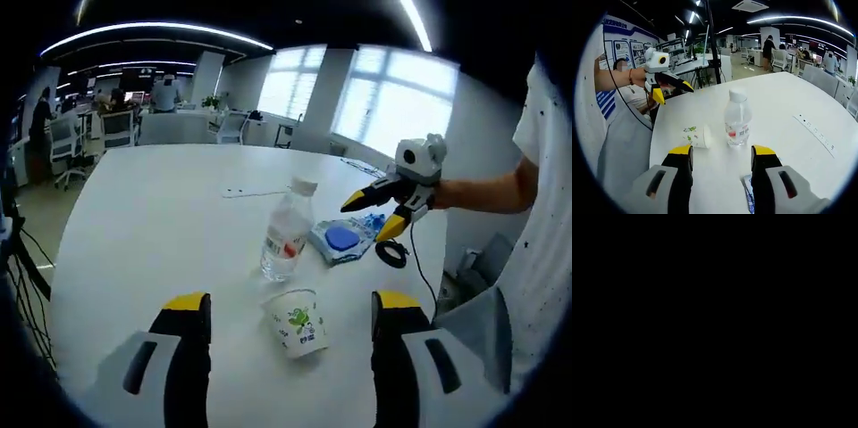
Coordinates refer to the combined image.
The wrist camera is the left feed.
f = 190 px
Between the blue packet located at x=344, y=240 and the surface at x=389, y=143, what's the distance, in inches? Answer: 95.5 in
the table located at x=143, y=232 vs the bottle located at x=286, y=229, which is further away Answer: the table
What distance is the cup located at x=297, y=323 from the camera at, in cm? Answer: 18.4 cm
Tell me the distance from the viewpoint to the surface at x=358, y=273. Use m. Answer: 0.366 m
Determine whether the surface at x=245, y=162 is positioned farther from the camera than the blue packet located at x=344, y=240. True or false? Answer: true
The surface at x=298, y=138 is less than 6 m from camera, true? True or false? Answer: true
